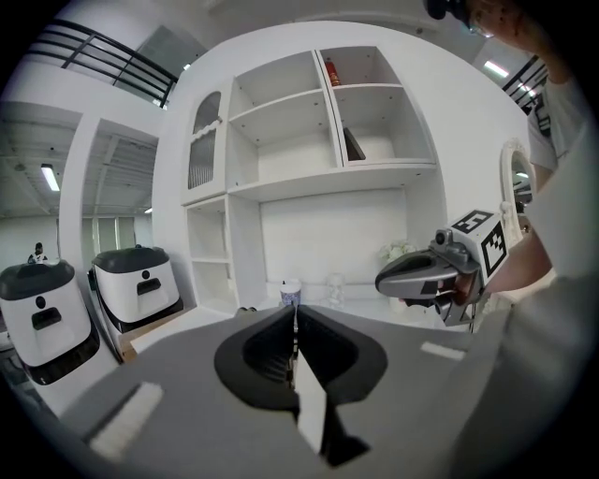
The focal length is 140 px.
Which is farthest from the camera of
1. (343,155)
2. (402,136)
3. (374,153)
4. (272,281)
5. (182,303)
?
(182,303)

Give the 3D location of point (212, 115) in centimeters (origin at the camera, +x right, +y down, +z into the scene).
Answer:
(-37.7, -55.8, 47.7)

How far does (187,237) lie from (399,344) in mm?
751

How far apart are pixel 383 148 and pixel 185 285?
1.652 meters

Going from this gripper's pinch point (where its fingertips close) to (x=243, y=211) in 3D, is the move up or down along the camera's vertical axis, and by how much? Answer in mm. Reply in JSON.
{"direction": "up", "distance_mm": 156}

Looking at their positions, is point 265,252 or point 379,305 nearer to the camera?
point 379,305

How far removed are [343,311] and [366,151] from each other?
70.7 centimetres

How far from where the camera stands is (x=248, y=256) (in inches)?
23.24

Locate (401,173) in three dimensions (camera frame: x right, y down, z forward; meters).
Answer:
(0.335, -0.195, 0.356)

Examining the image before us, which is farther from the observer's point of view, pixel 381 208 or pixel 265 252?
pixel 265 252

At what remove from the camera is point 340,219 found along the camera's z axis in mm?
615

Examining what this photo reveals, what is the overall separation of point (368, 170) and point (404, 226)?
362 millimetres

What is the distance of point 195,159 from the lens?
51.8 cm

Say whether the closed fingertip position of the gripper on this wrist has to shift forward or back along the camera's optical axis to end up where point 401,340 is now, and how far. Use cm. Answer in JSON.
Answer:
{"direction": "back", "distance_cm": 6.6}

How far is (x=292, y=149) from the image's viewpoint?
64.4 centimetres

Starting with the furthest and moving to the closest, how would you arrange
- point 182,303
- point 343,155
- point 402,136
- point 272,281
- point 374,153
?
point 182,303
point 272,281
point 374,153
point 402,136
point 343,155

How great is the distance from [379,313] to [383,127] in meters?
0.824

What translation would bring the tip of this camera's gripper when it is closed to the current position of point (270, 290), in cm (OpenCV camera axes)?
(-13.3, 23.7, 60.3)

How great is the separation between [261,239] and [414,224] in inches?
27.60

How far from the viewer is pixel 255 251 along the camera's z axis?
0.654 m

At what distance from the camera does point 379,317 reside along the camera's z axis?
0.426 meters

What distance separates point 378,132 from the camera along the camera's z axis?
1.704ft

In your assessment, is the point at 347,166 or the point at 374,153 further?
the point at 374,153

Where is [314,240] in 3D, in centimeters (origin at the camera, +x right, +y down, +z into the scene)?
(9.2, 2.4, 65.7)

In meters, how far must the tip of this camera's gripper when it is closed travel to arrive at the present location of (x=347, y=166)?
0.380

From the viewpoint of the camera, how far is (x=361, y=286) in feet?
1.915

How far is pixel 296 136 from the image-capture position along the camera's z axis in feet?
2.057
